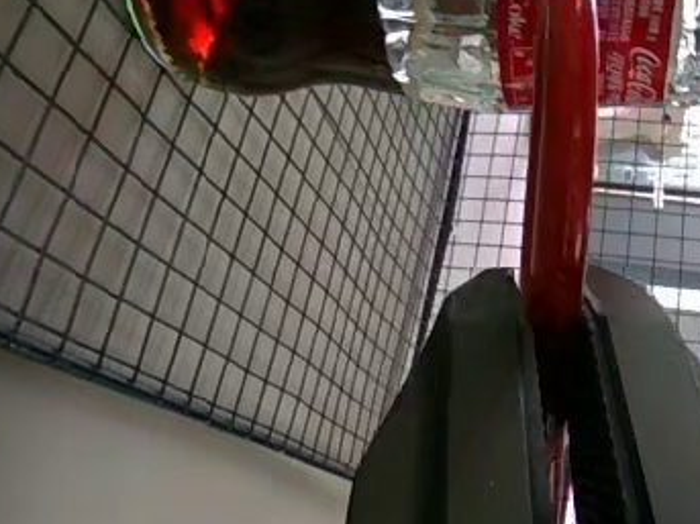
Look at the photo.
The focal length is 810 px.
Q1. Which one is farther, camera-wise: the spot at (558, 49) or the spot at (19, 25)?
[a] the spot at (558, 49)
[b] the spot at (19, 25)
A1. [b]

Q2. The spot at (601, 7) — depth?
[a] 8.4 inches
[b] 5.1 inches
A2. [b]

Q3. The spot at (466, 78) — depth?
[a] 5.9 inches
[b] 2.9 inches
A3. [a]

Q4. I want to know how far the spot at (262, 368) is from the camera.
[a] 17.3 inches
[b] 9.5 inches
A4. [b]

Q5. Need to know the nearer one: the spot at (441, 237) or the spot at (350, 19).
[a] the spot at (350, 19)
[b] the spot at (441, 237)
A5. [a]

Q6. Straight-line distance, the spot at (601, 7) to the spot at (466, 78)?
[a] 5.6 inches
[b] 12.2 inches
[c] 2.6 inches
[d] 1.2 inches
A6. [d]

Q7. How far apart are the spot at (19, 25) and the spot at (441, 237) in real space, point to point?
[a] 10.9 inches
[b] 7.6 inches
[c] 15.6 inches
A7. [a]

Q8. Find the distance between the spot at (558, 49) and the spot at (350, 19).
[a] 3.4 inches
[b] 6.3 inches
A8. [a]

